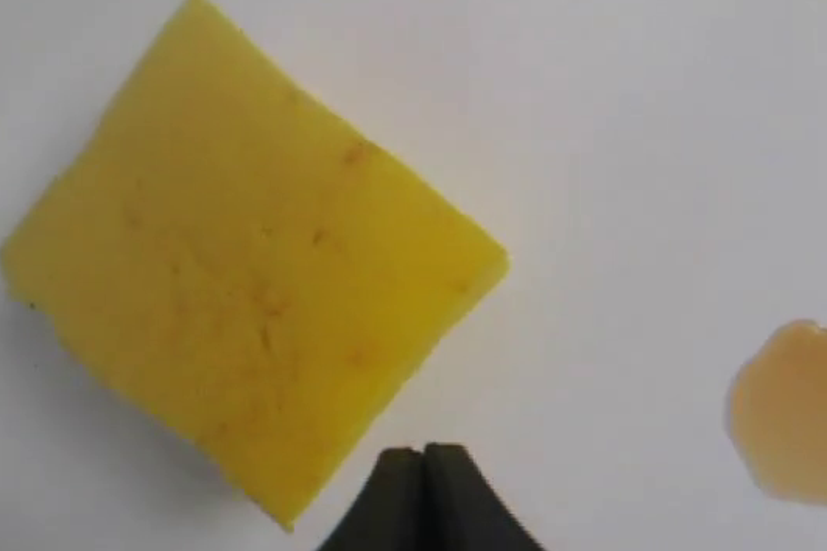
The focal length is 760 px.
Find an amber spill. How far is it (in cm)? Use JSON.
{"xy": [821, 411], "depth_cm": 23.7}
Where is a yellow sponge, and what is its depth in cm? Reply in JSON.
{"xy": [249, 277], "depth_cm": 20.9}
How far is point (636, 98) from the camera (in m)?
0.247
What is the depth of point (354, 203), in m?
0.205
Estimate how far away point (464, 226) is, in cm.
20.2
